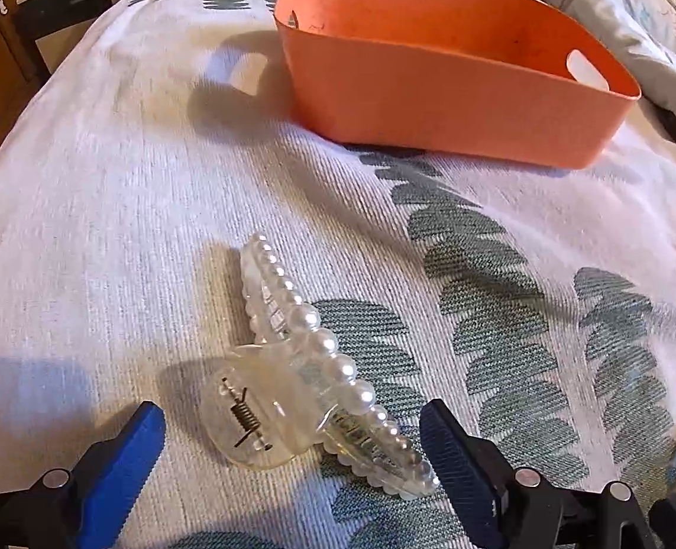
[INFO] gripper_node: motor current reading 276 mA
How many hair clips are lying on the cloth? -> There is one hair clip on the cloth.
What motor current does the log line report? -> 276 mA
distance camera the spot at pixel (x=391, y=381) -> Around 13.0 cm.
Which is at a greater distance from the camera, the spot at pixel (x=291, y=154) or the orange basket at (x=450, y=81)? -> The spot at pixel (x=291, y=154).
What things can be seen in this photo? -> A clear hair clip with pearl-like beads, an orange bin, a pale cloth with a green-grey leaf pattern, and the gripper's black and blue fingers are in view.
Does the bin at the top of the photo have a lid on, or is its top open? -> open at the top
